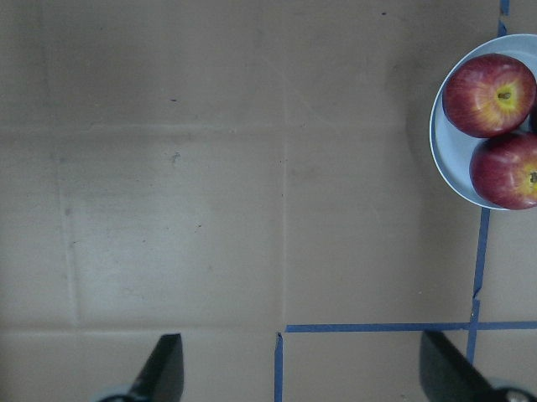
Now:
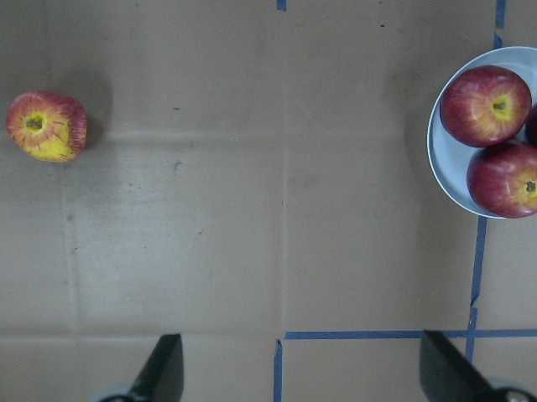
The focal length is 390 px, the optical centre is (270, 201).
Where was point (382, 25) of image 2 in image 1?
[383, 13]
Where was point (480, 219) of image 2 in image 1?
[483, 210]
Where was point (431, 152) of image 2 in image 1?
[434, 143]
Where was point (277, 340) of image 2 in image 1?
[277, 333]
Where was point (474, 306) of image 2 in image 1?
[476, 298]
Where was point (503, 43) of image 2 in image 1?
[508, 31]
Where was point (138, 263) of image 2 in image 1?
[137, 257]
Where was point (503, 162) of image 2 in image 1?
[507, 153]
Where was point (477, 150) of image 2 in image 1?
[480, 140]
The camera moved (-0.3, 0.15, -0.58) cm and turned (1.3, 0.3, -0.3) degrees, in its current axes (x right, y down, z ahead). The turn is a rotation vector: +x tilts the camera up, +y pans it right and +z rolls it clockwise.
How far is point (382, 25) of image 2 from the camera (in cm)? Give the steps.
Same point in image 1: (383, 13)
Lens distortion: small
With the camera's turn undone = (383, 13) rotated by (-1.3, -0.3, 0.3) degrees = (381, 25)
Disparity in x = 381 - 382 = -1 px, too small to triangulate
Depth by eye ~ 42.0 cm
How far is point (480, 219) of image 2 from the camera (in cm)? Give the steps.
Same point in image 1: (483, 210)
Lens distortion: small
With the camera's turn undone = (483, 210) rotated by (-1.3, -0.3, 0.3) degrees = (480, 220)
Disparity in y = 220 - 219 = 1 px, too small to triangulate
Depth by eye ~ 45.7 cm
